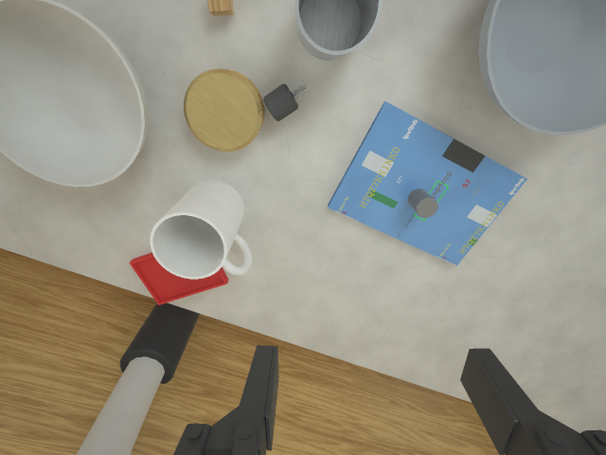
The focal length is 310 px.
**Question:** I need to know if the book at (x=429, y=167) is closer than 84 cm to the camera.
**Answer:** Yep

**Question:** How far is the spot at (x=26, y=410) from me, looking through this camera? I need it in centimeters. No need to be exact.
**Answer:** 43 cm

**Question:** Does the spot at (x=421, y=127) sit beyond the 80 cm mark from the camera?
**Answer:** Nope

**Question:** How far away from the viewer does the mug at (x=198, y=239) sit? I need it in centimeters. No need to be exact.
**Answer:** 40 cm

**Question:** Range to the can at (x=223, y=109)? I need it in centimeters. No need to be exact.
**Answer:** 33 cm

